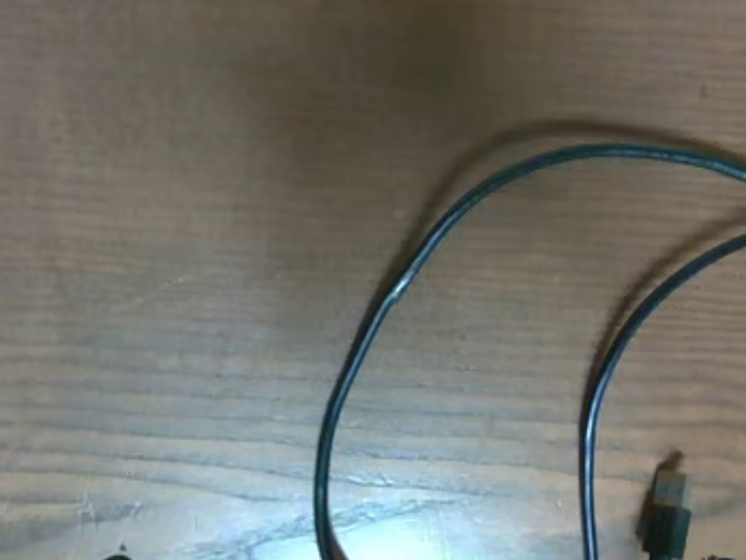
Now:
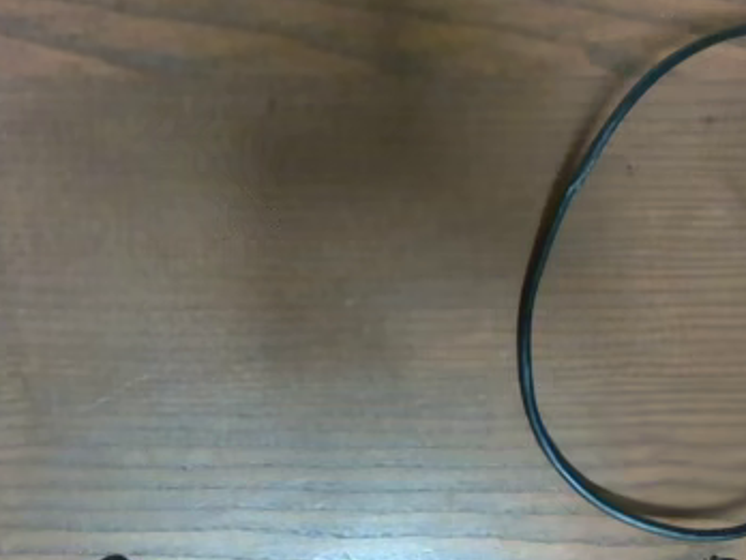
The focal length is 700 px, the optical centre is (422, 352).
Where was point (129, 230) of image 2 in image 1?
[172, 123]
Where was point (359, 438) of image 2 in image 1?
[400, 357]
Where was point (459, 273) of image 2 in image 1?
[515, 190]
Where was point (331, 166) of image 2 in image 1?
[387, 66]
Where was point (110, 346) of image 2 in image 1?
[148, 244]
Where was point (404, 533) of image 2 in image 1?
[440, 456]
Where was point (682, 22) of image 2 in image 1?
out of view
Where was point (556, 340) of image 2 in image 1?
[611, 267]
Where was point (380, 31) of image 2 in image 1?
out of view
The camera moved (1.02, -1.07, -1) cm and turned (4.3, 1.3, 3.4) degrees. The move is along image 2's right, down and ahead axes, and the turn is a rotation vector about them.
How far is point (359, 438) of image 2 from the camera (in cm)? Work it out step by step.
Same point in image 1: (400, 357)
Lens distortion: small
Corrected for the turn = (400, 357) rotated by (-4.3, -1.3, -3.4) degrees = (386, 411)
Parallax in x = 386 - 359 = 27 px
Pixels from centre = 386 - 422 = -36 px
Depth = (focal length * move right - pixels from centre * move ahead) / parallax = (700 * 1.02 - (-36) * (-1)) / 27 = (714 - 36) / 27 = 678 / 27 = 25.1 cm
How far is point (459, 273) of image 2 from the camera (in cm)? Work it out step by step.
Same point in image 1: (515, 190)
Lens distortion: small
Corrected for the turn = (515, 190) rotated by (-4.3, -1.3, -3.4) degrees = (490, 240)
Parallax in y = 240 - 273 = -33 px
Pixels from centre = 240 - 352 = -112 px
Depth = (focal length * move down - pixels from centre * move ahead) / parallax = (700 * (-1.07) - (-112) * (-1)) / (-33) = (-749 - 112) / (-33) = -861 / (-33) = 26.1 cm
